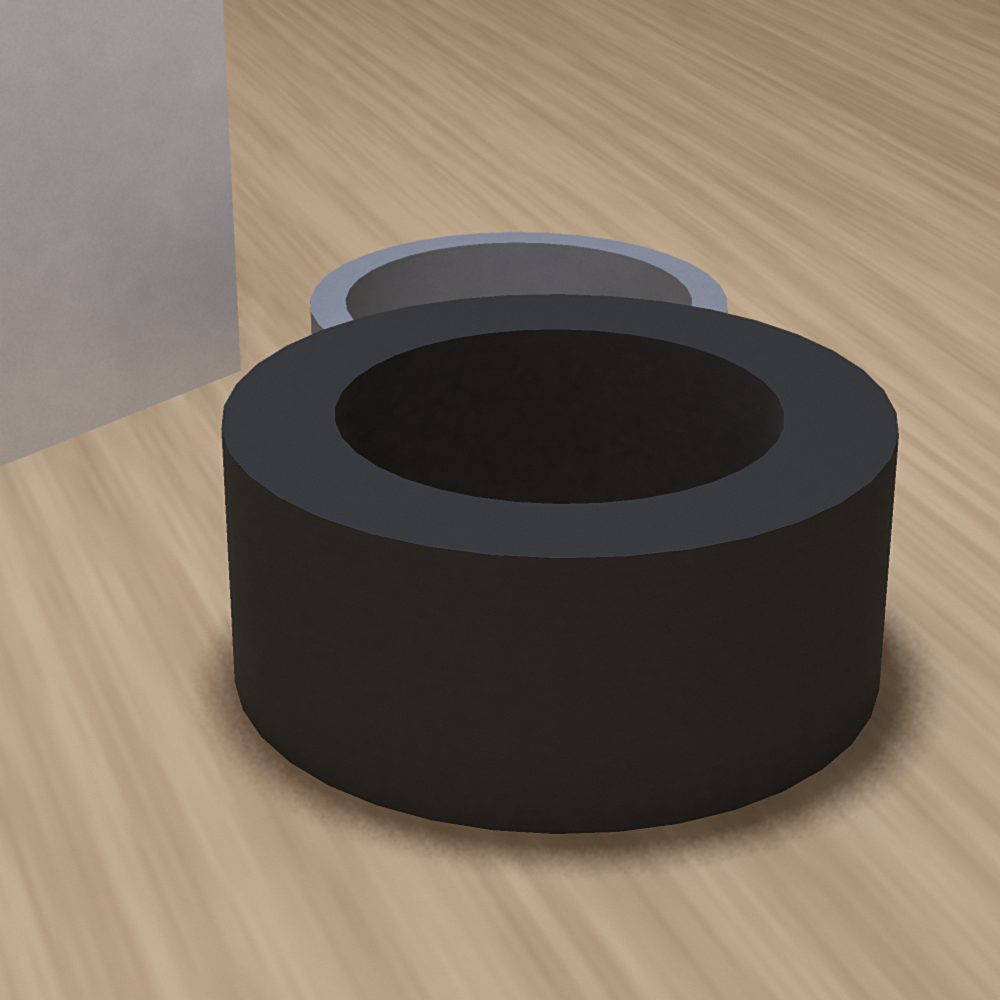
[INFO] the spot at (780, 562) depth (from camera) (mm): 363
[INFO] the spot at (438, 973) depth (from camera) (mm): 338
[INFO] the spot at (747, 514) depth (from camera) (mm): 364
[INFO] the spot at (794, 349) depth (from camera) (mm): 427
